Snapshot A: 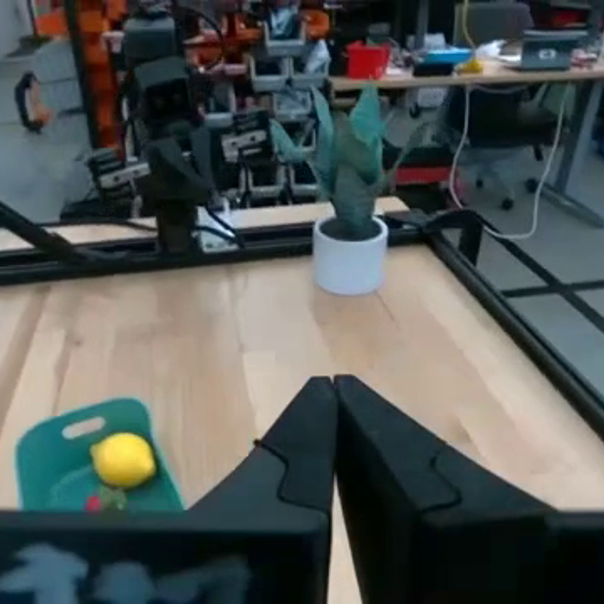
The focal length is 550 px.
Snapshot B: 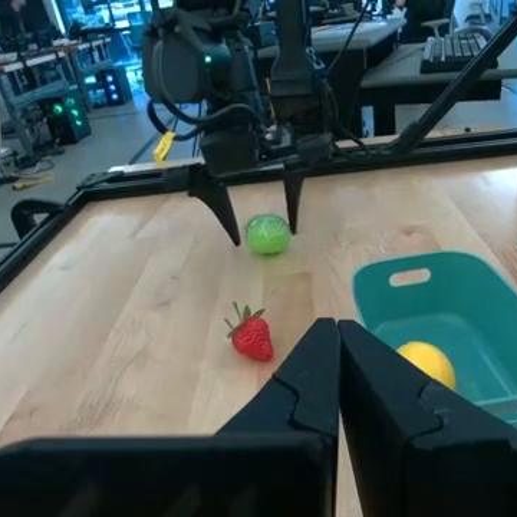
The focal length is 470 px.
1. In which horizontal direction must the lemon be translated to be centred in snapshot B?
left
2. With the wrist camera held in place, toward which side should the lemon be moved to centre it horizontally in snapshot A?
right
